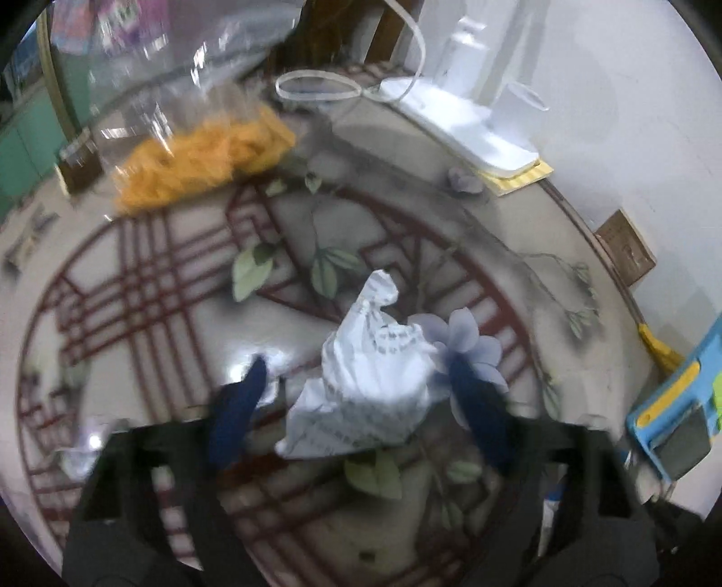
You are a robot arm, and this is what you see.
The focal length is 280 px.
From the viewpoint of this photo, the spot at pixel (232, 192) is 19 centimeters away.
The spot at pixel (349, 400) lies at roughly 9 centimeters from the camera.
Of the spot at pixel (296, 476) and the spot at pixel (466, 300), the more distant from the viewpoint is the spot at pixel (466, 300).
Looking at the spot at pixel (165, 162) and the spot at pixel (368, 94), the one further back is the spot at pixel (368, 94).
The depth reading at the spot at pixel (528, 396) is 15 centimeters.
